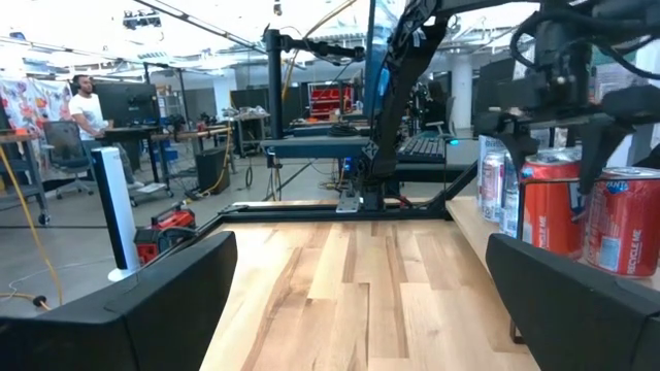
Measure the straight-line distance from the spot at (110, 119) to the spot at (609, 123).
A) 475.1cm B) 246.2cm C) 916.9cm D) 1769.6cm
A
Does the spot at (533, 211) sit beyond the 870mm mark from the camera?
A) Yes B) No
B
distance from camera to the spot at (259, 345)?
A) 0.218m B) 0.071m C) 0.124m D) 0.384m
D
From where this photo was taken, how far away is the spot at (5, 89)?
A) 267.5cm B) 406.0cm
B
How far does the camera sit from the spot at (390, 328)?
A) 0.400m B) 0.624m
A
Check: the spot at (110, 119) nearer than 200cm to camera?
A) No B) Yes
A
